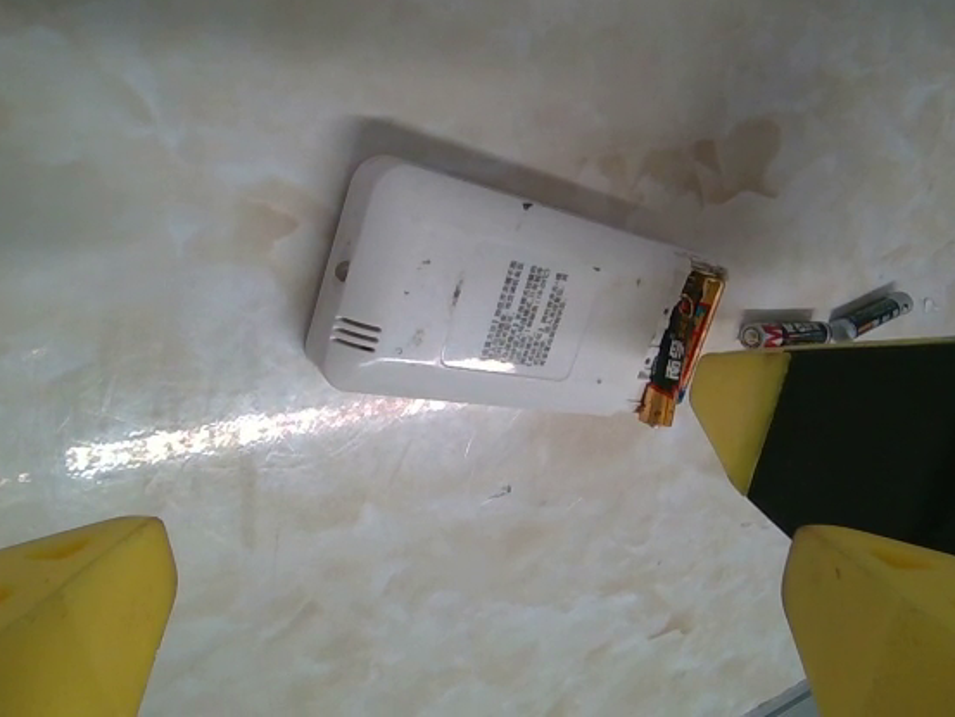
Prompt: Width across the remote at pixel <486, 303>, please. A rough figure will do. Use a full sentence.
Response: The estimated width of the remote at pixel <486, 303> is 5 cm.

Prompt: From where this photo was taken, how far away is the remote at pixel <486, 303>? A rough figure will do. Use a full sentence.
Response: The remote at pixel <486, 303> sits 16 cm from the camera.

